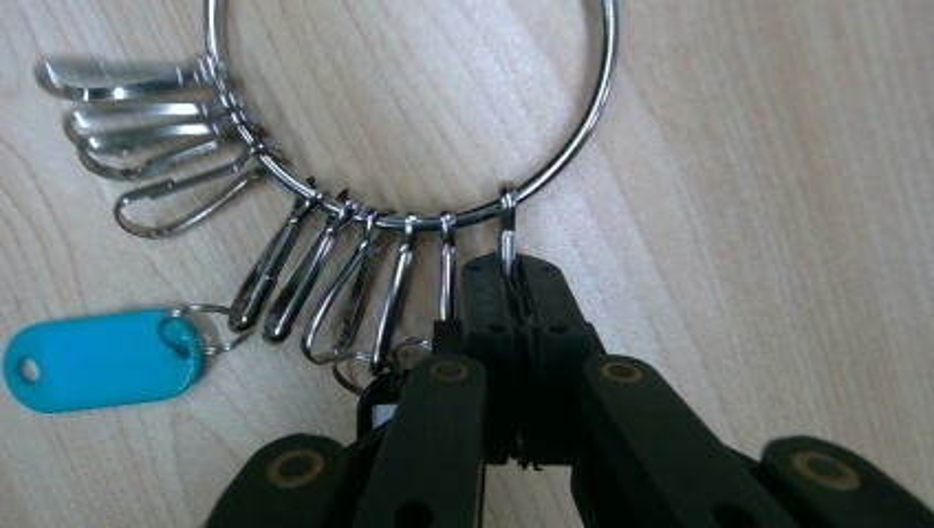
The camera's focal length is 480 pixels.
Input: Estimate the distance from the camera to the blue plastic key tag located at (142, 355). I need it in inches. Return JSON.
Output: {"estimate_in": 4.3}
